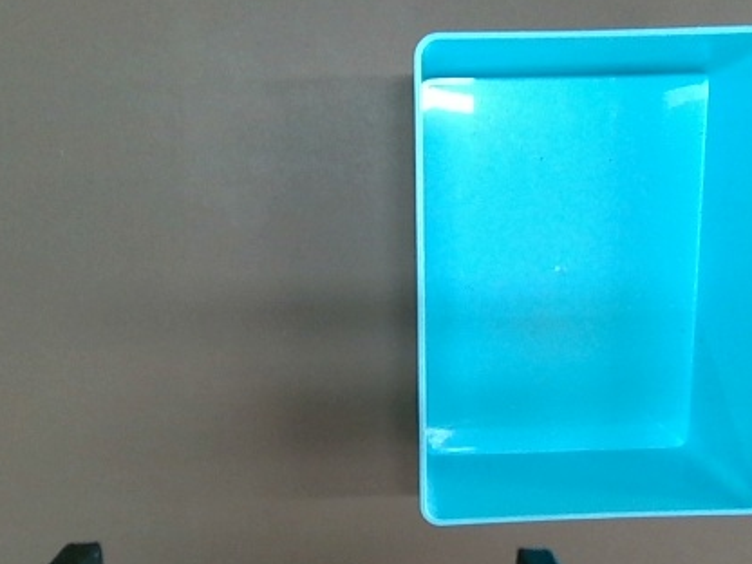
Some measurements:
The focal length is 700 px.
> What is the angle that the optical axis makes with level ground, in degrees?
about 83°
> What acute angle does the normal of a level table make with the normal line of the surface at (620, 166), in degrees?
about 1°
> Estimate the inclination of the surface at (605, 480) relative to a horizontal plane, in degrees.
about 87°
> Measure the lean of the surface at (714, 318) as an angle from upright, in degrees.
about 4°
